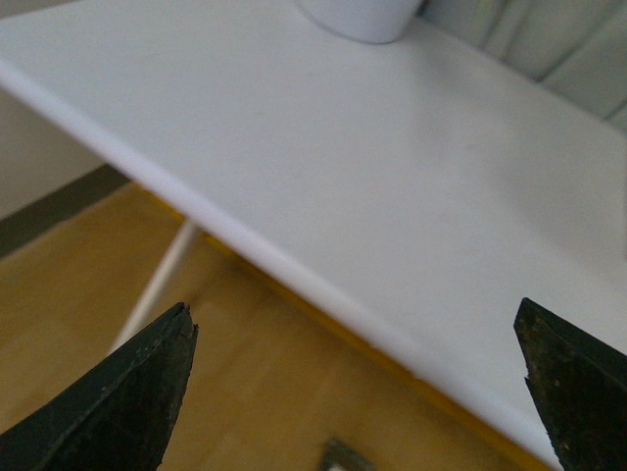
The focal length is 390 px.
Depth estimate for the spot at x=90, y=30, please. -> 33.9 centimetres
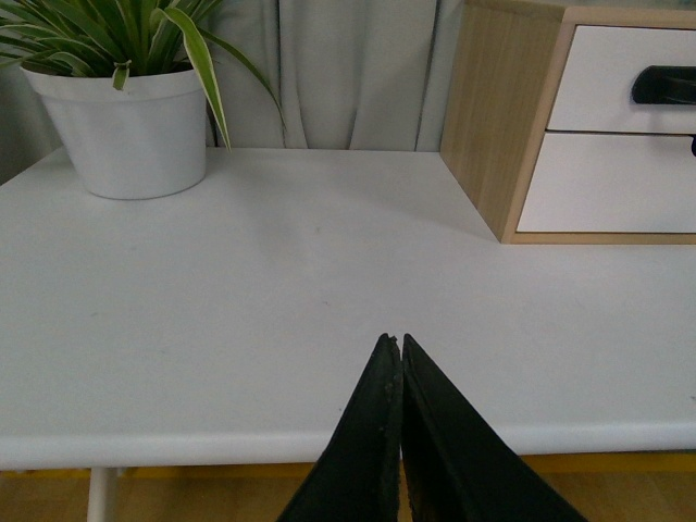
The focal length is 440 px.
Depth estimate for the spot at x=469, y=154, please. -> 53.6 centimetres
